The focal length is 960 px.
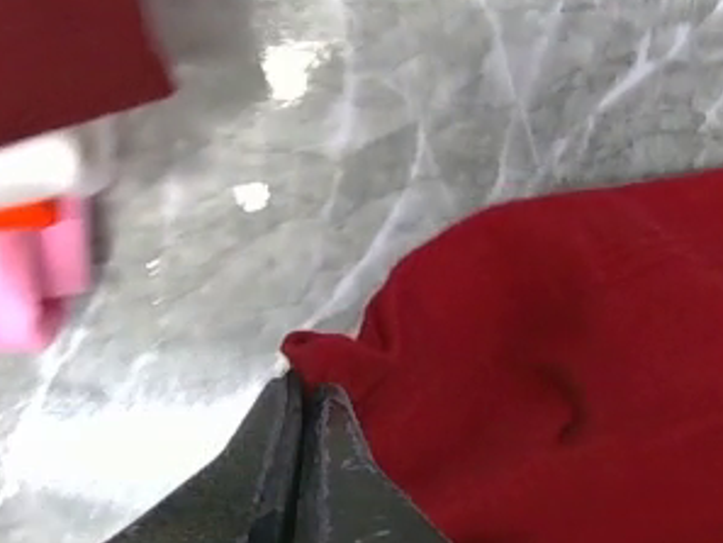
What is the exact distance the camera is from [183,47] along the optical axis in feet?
0.726

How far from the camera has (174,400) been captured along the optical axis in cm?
23.6

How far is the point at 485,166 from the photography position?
226 millimetres

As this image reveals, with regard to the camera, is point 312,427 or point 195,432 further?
point 195,432

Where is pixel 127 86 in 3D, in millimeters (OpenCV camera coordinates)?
(-34, -27, 138)

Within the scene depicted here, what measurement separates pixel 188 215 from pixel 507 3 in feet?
0.293

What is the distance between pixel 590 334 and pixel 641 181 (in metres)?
0.038

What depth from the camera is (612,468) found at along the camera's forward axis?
0.234m

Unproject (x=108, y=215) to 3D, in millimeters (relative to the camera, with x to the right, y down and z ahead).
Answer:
(-61, -13, 228)

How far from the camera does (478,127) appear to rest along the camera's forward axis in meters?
0.225

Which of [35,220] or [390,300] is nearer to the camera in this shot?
[35,220]

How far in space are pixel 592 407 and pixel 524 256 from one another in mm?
41

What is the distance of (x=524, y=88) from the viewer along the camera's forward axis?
0.732ft

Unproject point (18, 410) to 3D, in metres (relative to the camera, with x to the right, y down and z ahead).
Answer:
(-0.086, 0.035, 0.237)

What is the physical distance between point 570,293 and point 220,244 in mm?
85

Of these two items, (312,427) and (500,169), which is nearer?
(312,427)

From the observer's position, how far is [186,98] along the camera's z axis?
0.223 metres

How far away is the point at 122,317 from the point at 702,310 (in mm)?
138

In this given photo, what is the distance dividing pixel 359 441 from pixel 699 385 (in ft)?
0.455

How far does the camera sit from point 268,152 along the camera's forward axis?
22.6 centimetres

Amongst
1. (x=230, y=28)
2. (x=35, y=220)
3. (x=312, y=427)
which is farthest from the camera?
(x=230, y=28)

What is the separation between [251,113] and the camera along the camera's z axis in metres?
0.224

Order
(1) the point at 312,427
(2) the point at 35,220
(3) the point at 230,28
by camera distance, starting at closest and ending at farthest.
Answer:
(1) the point at 312,427 → (2) the point at 35,220 → (3) the point at 230,28
